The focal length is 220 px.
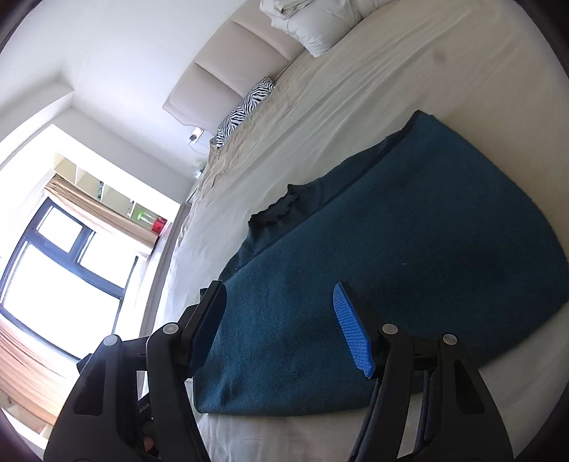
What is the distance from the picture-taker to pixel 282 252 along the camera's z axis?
0.280 metres

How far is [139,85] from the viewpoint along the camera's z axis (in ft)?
4.788

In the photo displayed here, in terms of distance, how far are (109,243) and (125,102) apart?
70.57 inches

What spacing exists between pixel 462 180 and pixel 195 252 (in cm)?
70.0

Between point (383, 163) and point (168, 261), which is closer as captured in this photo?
point (383, 163)

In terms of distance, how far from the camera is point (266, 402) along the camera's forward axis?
0.171 metres

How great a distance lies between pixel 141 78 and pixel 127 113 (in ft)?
1.475

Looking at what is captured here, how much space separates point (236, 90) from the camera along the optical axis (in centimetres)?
145.6

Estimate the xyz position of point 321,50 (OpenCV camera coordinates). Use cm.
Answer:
(20.6, -86.7, 79.4)

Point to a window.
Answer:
[53,278]

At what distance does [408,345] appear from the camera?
0.199ft

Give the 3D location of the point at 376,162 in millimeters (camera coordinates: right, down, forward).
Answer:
(112, -76, 229)

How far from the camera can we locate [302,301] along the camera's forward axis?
214mm

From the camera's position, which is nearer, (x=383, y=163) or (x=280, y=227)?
(x=383, y=163)

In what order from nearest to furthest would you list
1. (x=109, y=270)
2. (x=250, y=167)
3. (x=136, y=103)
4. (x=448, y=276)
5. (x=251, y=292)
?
(x=448, y=276)
(x=251, y=292)
(x=250, y=167)
(x=136, y=103)
(x=109, y=270)

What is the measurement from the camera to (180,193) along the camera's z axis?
224.2 cm

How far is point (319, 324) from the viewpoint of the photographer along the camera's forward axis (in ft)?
0.604

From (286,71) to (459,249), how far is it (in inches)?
60.15
